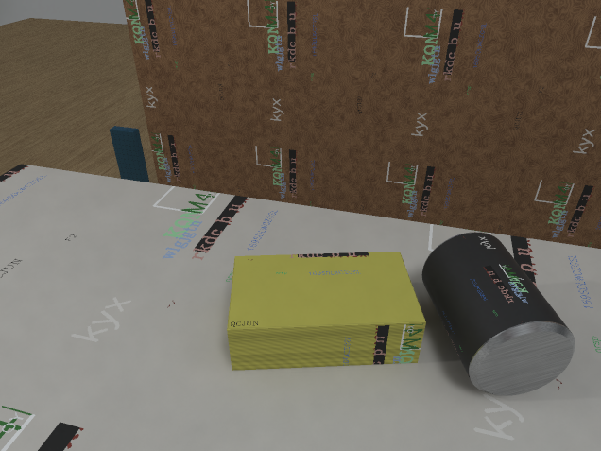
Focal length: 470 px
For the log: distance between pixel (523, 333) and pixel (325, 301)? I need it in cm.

13.7

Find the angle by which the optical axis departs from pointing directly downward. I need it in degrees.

56

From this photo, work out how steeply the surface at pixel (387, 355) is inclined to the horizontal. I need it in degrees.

90

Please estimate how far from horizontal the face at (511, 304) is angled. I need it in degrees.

12

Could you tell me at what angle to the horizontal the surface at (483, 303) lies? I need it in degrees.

37

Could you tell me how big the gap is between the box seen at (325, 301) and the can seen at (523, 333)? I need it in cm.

1.7

